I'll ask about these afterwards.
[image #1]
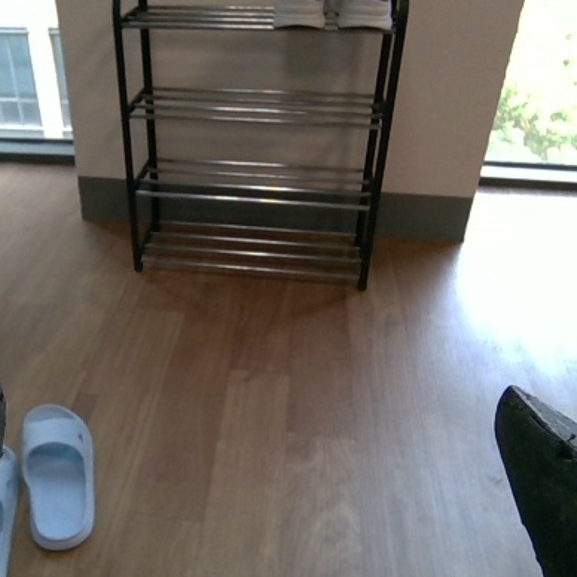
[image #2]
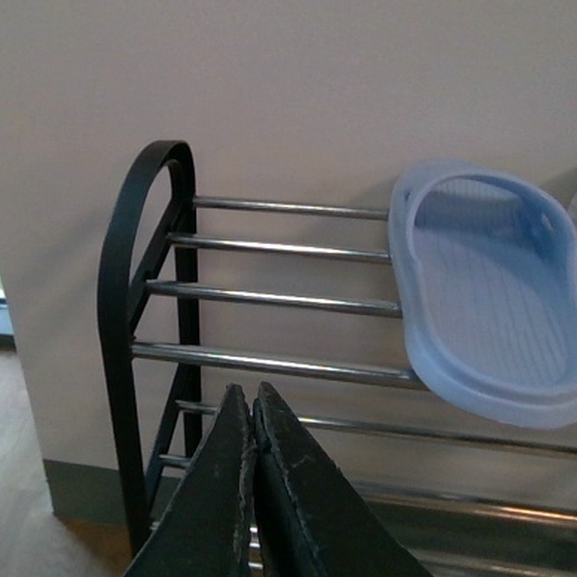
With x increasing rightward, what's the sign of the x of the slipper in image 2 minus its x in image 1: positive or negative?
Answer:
positive
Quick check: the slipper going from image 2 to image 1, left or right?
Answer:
left
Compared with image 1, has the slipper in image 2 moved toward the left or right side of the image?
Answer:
right
